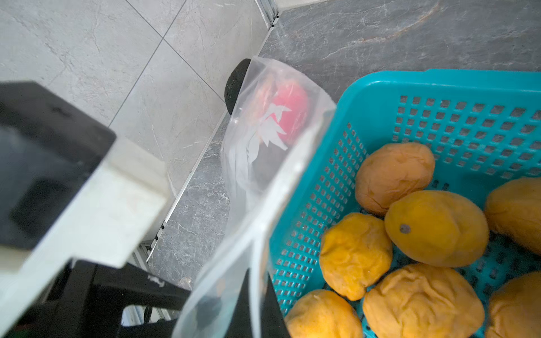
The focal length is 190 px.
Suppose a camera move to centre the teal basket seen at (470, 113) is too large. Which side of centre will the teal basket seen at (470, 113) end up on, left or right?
left
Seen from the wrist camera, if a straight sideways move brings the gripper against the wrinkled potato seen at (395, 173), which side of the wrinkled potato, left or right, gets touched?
left
